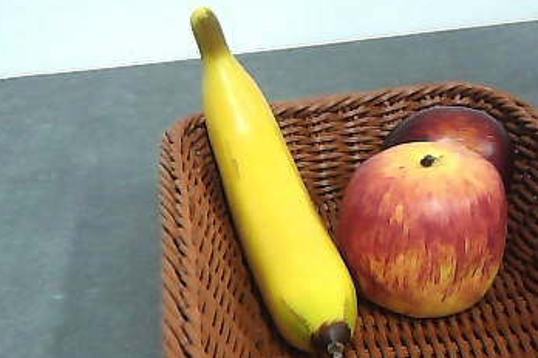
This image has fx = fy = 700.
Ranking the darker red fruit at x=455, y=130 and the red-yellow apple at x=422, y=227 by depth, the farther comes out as the darker red fruit.
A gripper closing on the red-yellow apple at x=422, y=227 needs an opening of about 6.8 cm.
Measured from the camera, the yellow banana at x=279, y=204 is 32.1 cm away.
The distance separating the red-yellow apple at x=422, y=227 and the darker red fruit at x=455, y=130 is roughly 7.7 cm.
